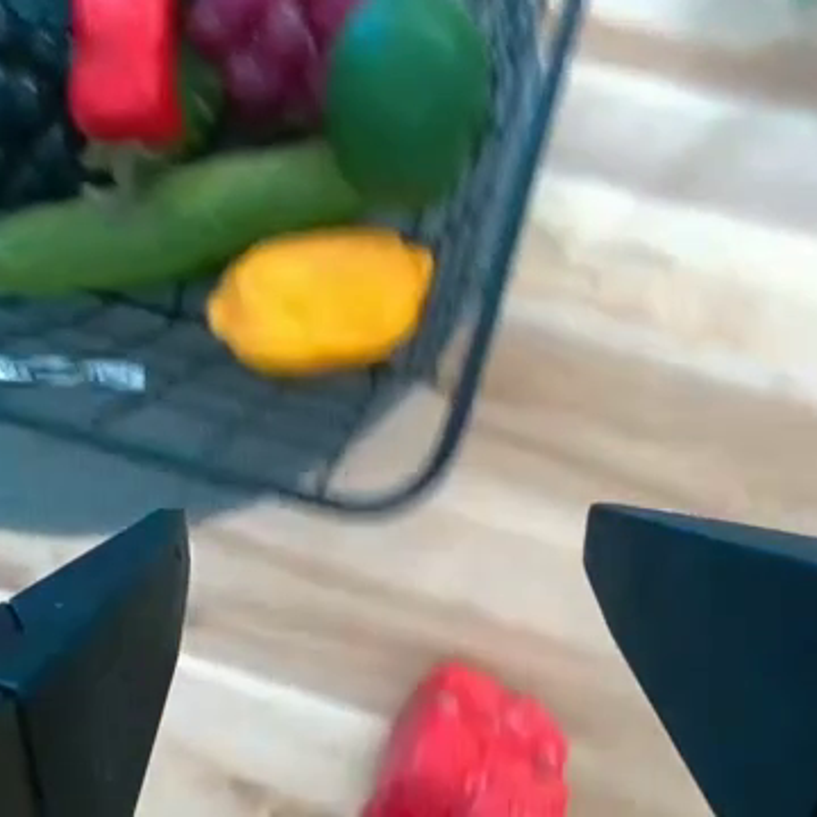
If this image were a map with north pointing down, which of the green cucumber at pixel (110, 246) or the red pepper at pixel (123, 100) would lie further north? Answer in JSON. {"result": "the green cucumber"}
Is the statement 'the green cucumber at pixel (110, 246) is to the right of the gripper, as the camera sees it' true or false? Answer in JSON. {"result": "false"}
